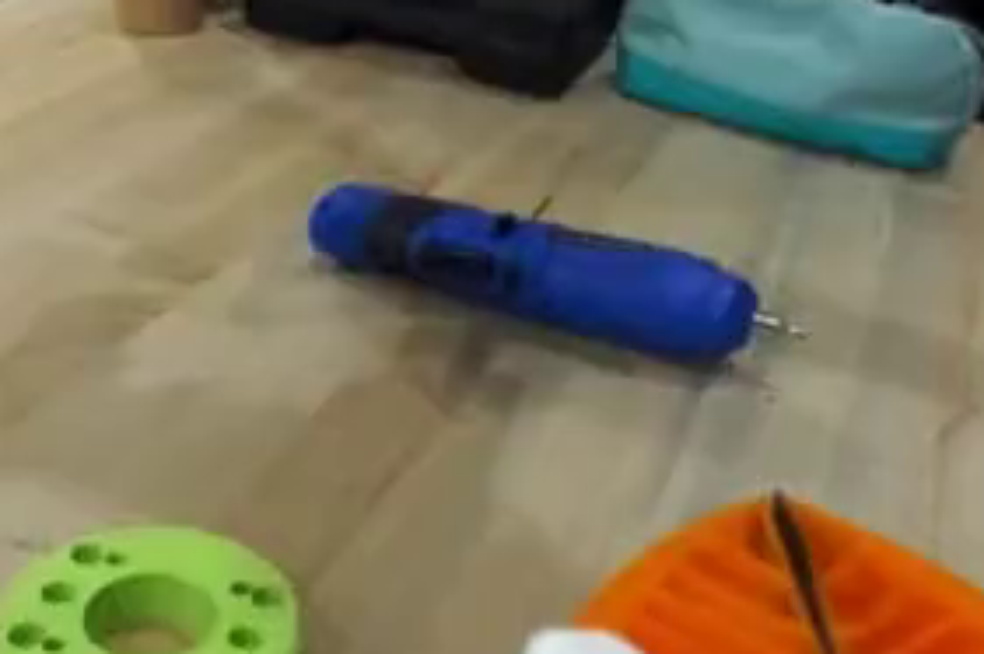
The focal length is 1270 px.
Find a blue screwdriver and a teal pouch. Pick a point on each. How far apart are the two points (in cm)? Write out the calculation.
Blue screwdriver: at (544, 267), depth ≈ 55.4 cm
Teal pouch: at (800, 50), depth ≈ 80.5 cm
Gap across the image ≈ 25.1 cm
Depth gap = 80.5 − 55.4 = 25.1 cm
Total distance = √(gap across the image² + depth gap²) = √(25.1² + 25.1²) = 35.5 cm
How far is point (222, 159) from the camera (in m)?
0.691
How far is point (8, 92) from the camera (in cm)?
72.8
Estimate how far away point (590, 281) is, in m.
0.549
